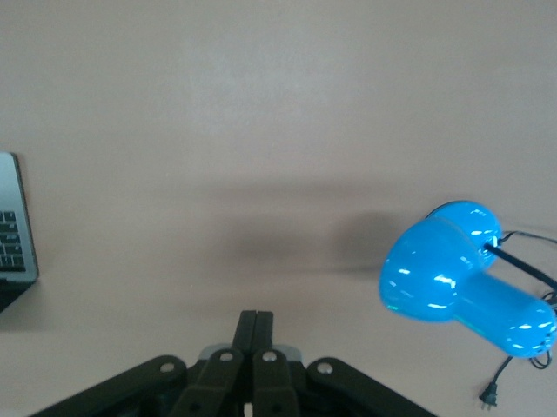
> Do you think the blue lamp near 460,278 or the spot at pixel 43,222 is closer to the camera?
the blue lamp near 460,278
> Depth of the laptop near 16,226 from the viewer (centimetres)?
~52.6 cm
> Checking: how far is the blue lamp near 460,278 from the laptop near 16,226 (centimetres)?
~62.4 cm
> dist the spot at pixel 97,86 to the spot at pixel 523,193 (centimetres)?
~67.7 cm
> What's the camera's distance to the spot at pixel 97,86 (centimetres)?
~48.6 cm
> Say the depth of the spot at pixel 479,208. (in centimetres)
~53.5 cm
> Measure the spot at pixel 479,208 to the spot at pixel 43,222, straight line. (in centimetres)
~69.9 cm
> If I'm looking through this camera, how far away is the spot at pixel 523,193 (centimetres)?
~53.6 cm
